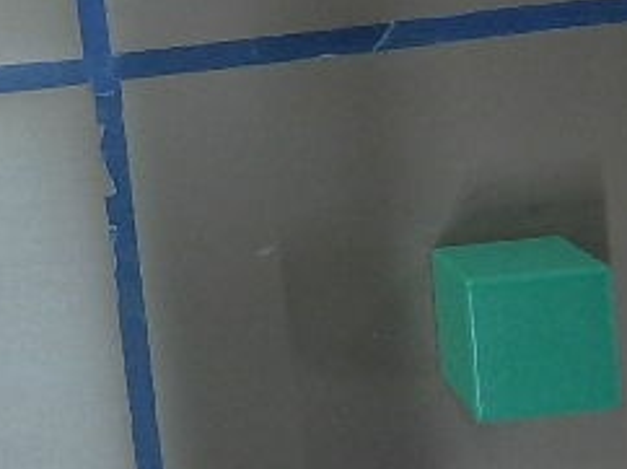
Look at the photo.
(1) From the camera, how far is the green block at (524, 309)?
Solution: 395 millimeters
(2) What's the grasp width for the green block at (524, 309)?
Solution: 58 millimeters
